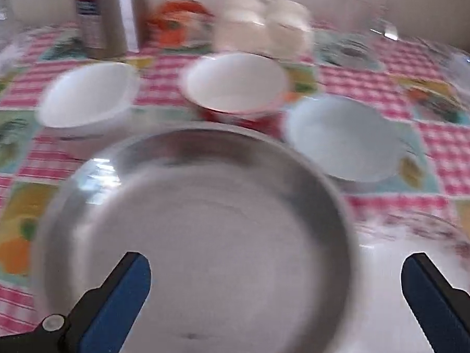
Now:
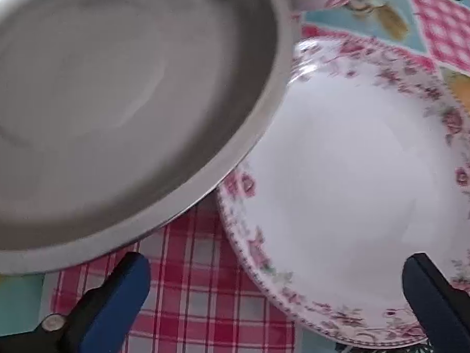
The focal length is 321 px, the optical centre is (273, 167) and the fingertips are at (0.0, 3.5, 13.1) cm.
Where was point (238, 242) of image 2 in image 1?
out of view
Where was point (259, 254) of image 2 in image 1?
out of view
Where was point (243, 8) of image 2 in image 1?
[323, 224]
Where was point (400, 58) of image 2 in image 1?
[423, 212]
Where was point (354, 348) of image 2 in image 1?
out of view
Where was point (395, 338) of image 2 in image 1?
out of view
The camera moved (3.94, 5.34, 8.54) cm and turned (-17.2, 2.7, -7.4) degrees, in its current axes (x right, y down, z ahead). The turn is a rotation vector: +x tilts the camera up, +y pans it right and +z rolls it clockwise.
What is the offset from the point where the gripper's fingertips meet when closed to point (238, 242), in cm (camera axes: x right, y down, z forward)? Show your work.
In image 1: out of view, so can't triangulate
Estimated depth ≈ 12.7 cm
Right of the camera = (x − centre x) × depth ÷ focal length = (238 − 273) × 12.7 ÷ 321 = -1.4 cm
Down from the camera = (y − centre y) × depth ÷ focal length = (242 − 167) × 12.7 ÷ 321 = 3.0 cm
From the fingertips = (right, down, depth) − fingertips = (-1.4, 3.0, 12.7) − (0.0, 3.5, 13.1) = (-1.4, -0.5, -0.4) cm
Would the fingertips close on that exact spot? yes
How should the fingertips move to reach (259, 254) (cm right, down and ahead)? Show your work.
In image 1: out of view, so can't triangulate
Estimated depth ≈ 13.9 cm
Right of the camera = (x − centre x) × depth ÷ focal length = (259 − 273) × 13.9 ÷ 321 = -0.6 cm
Down from the camera = (y − centre y) × depth ÷ focal length = (254 − 167) × 13.9 ÷ 321 = 3.8 cm
From the fingertips = (right, down, depth) − fingertips = (-0.6, 3.8, 13.9) − (0.0, 3.5, 13.1) = (-0.6, 0.3, 0.8) cm
Would the fingertips close on that exact spot? maybe
